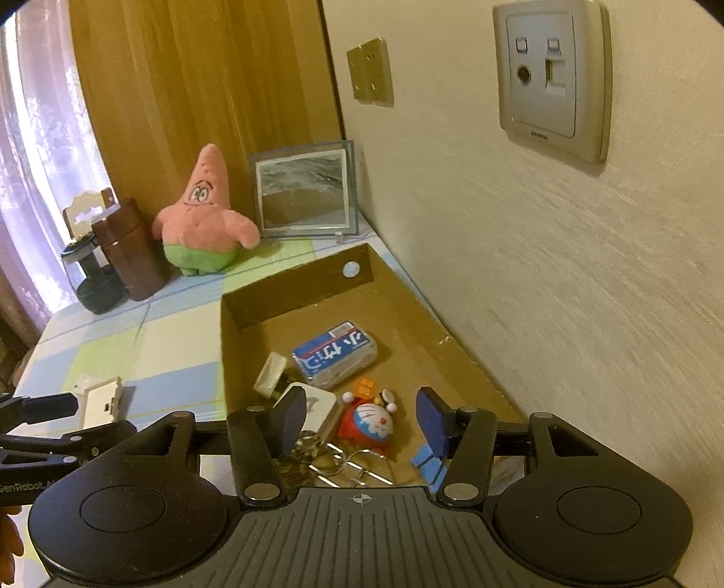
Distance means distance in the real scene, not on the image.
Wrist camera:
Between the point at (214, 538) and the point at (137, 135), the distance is 73 centimetres.
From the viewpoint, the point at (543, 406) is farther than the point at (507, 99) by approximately 7 centimetres.
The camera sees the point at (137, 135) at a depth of 50 centimetres.
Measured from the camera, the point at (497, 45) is 14 centimetres away.
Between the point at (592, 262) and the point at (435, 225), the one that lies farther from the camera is the point at (435, 225).
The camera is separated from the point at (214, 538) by 4 centimetres.
